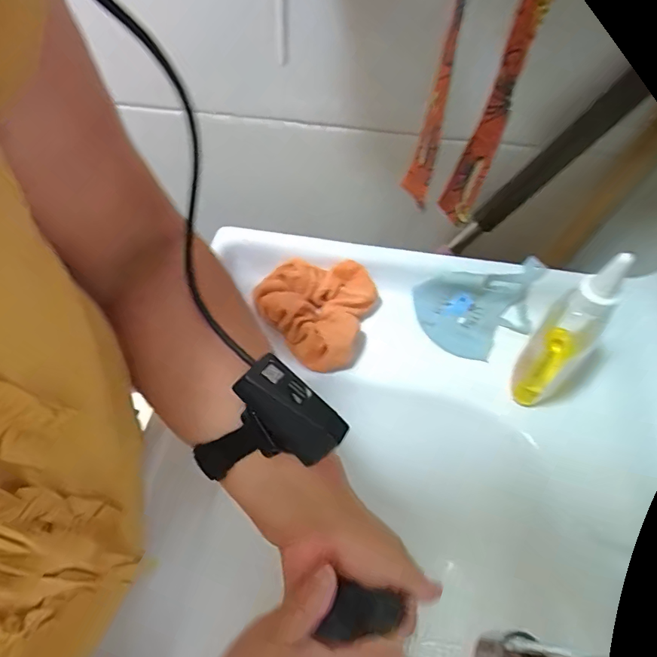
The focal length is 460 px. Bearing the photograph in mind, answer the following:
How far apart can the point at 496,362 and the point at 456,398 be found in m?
0.056

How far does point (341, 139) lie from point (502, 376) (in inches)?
12.50

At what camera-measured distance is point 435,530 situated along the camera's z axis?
49.5cm

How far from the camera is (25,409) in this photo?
0.186m

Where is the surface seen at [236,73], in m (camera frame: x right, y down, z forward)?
(-0.098, -0.272, 0.488)

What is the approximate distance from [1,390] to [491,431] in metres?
0.401

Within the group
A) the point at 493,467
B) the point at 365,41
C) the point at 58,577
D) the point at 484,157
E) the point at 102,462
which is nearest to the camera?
the point at 58,577

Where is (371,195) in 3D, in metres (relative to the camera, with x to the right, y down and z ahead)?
(0.054, -0.167, 0.576)

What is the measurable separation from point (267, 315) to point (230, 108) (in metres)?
0.278

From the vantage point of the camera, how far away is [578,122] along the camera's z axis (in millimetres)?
450

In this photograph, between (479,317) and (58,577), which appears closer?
(58,577)

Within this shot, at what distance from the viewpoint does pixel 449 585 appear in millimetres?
489

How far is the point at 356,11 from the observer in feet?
2.067

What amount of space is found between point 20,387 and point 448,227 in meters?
0.484

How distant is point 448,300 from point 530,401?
0.424ft

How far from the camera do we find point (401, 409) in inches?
18.30

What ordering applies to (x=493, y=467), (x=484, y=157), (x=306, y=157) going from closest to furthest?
(x=484, y=157)
(x=493, y=467)
(x=306, y=157)

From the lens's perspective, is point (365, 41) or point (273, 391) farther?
point (365, 41)

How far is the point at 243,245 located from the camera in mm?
498

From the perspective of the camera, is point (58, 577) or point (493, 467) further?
point (493, 467)

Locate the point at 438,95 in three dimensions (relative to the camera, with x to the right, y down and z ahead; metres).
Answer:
(0.096, -0.204, 0.401)

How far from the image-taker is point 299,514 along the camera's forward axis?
310 millimetres

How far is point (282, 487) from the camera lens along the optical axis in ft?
1.012
